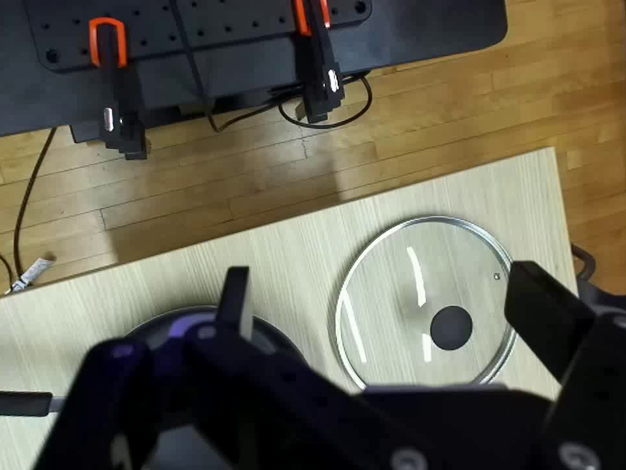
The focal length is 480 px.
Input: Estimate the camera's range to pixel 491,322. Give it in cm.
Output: Around 70.2 centimetres.
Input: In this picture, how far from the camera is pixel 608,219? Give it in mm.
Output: Around 1562 millimetres.
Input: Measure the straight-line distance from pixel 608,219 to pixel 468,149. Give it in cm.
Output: Around 54.0 centimetres.
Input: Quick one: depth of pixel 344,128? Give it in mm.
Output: Around 1324 millimetres.
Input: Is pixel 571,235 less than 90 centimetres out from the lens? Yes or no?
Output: No.
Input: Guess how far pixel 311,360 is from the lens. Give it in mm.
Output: Around 640 millimetres.
